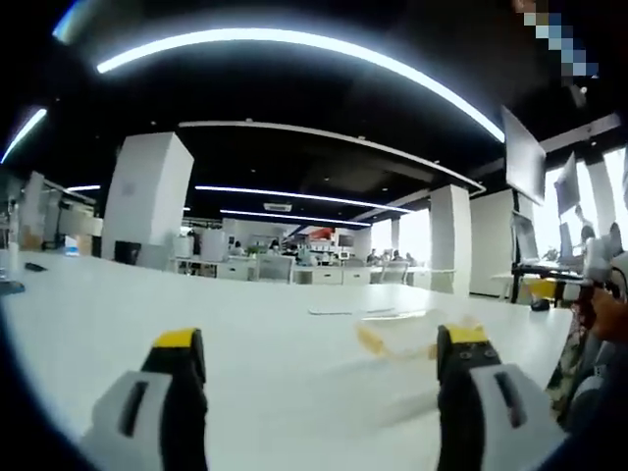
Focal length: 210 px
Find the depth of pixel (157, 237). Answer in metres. I'd estimate 2.276m.
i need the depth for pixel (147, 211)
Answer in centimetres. Around 211.5cm.
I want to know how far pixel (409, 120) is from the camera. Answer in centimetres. Estimated at 248.3cm.
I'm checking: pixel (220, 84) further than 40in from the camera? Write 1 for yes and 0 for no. 1
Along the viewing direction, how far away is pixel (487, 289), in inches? About 140.5in from the camera.
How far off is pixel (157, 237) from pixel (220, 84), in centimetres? Estimated: 223.8cm.
